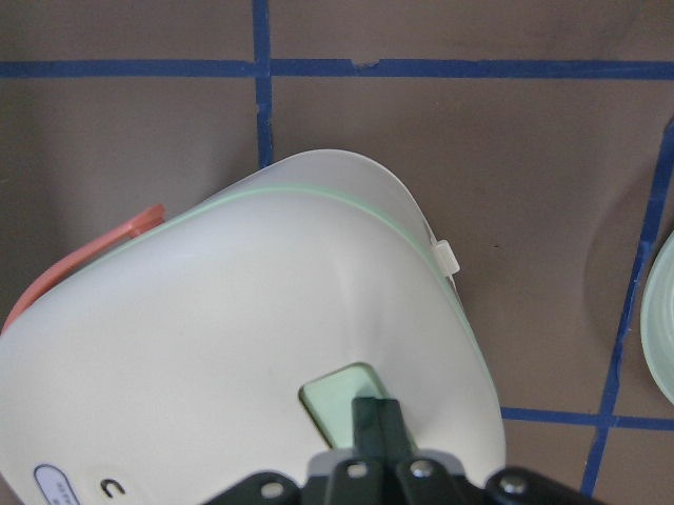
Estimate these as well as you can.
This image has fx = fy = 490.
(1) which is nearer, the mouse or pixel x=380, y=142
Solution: Not in frame
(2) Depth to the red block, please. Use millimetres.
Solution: No red block in view
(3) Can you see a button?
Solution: Yep
